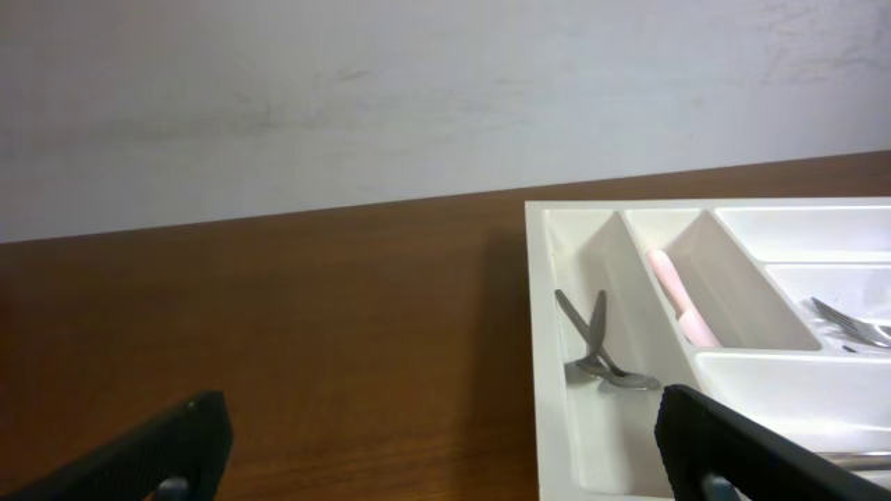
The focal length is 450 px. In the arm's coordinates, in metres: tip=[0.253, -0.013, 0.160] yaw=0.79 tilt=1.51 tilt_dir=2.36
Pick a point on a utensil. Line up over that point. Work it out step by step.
Utensil: at (858, 331)
Spot straight below the gripper: below the picture
Gap right in the picture ≈ 0.303 m
Gap up in the picture ≈ 0.202 m
Picture right, in the arm's axes = (cos(yaw), sin(yaw)) = (cos(0.79), sin(0.79)) = (0.704, 0.710)
Picture up, in the arm's axes = (-sin(yaw), cos(yaw)) = (-0.710, 0.704)
Move = gap right × picture right + gap up × picture up = 0.303 × (0.704, 0.710) + 0.202 × (-0.710, 0.704) = (0.070, 0.357) m
New position = tip + move = (0.253, -0.013) + (0.070, 0.357) = (0.323, 0.344) m
Distance to move = √(0.070² + 0.357²) = 0.364 m
Already lined up (within 0.02 m)? 0.364 ≥ 0.02, so no
